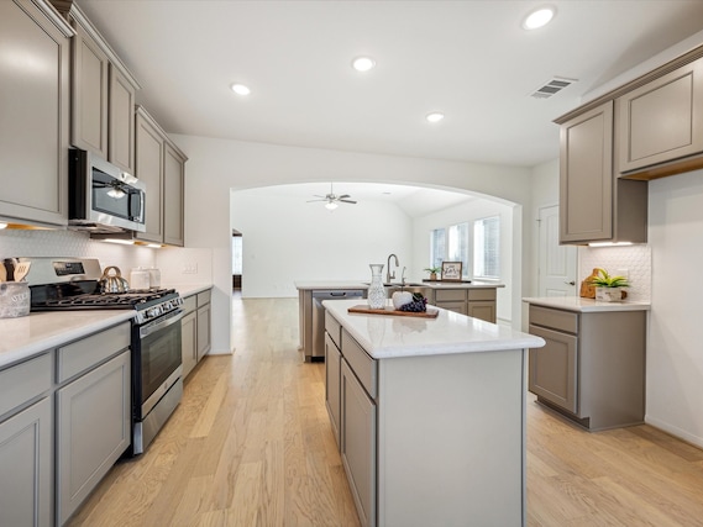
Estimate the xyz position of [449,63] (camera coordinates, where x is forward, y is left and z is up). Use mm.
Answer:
(2557, -717, 1478)

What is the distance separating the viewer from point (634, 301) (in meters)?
2.62

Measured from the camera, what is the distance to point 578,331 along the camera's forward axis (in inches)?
95.6

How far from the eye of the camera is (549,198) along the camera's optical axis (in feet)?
16.5

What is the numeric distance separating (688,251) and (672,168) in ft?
1.84

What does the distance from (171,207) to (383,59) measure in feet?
8.24

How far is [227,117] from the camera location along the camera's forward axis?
138 inches

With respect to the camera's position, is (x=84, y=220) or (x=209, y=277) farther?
(x=209, y=277)

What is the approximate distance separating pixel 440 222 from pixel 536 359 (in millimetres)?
6423

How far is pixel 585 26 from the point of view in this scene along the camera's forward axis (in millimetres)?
2143

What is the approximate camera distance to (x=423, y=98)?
310 centimetres

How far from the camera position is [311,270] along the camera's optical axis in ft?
33.0

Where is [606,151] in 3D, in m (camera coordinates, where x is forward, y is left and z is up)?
(2.50, -1.82, 0.80)

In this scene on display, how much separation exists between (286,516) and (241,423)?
1.00 meters

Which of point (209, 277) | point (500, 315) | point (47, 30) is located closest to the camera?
point (47, 30)

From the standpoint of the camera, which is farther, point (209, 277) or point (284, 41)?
point (209, 277)

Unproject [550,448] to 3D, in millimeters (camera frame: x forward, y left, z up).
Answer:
(2190, -1249, -1168)

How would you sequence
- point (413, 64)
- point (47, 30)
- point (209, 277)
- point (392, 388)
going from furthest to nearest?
1. point (209, 277)
2. point (413, 64)
3. point (47, 30)
4. point (392, 388)

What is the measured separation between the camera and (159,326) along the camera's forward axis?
88.9 inches

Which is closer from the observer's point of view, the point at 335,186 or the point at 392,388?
the point at 392,388

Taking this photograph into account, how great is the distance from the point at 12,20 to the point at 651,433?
426 centimetres

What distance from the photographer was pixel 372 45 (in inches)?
91.4

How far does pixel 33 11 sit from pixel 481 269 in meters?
7.08
